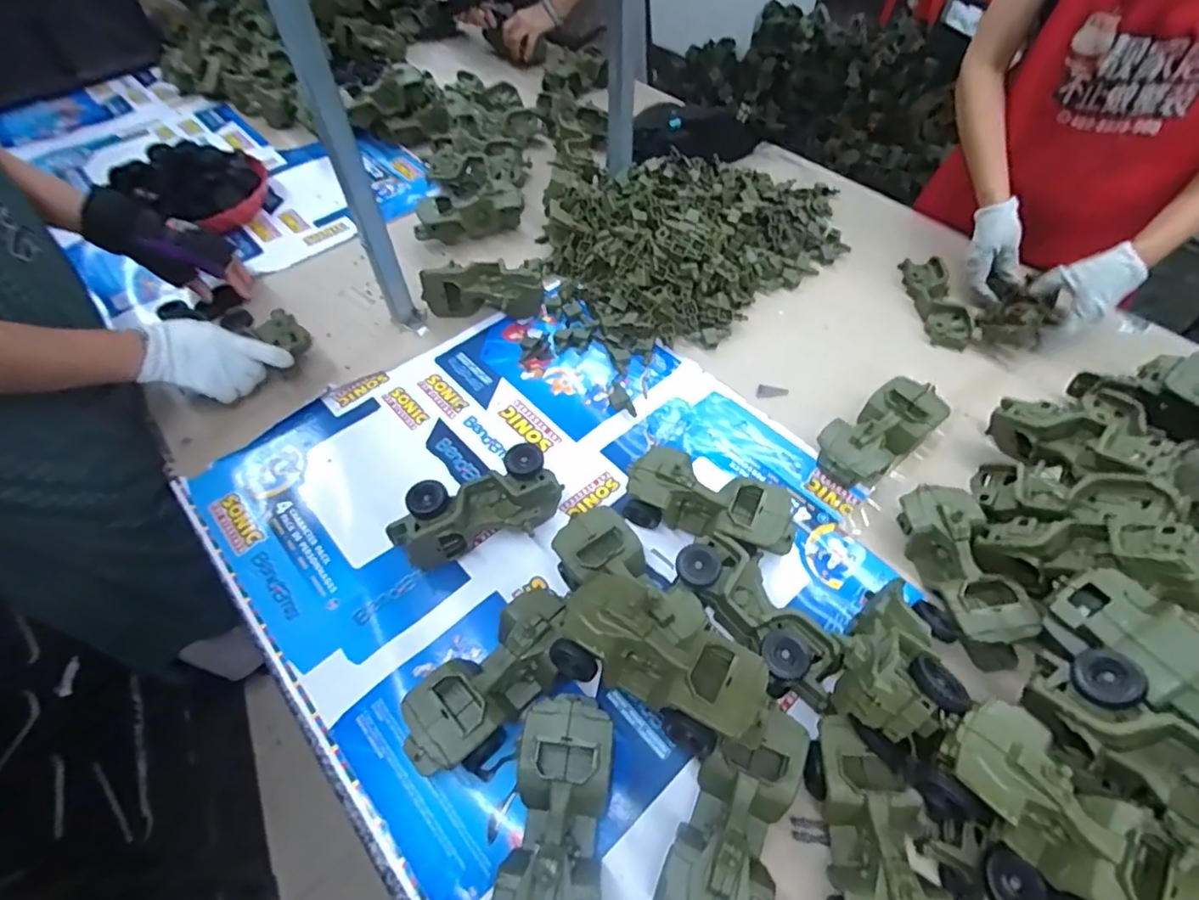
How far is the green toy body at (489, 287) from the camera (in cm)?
89.3
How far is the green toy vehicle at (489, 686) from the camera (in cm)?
56.1
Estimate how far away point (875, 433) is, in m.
0.702
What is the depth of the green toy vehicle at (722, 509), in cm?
66.5
